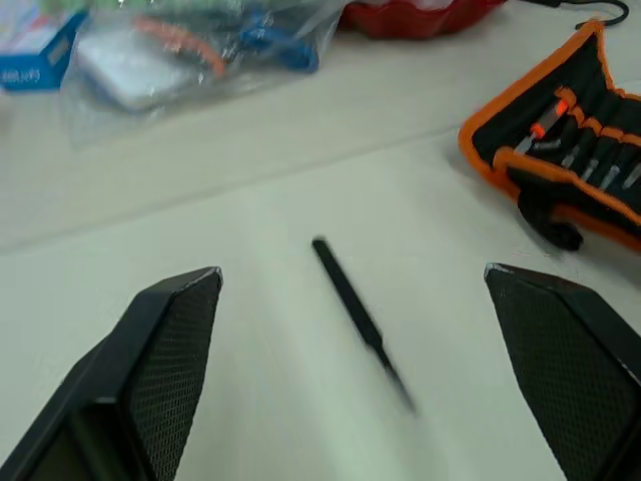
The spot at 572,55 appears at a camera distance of 28.7 cm.
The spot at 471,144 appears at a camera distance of 25.9 cm.
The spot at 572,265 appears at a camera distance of 20.8 cm.
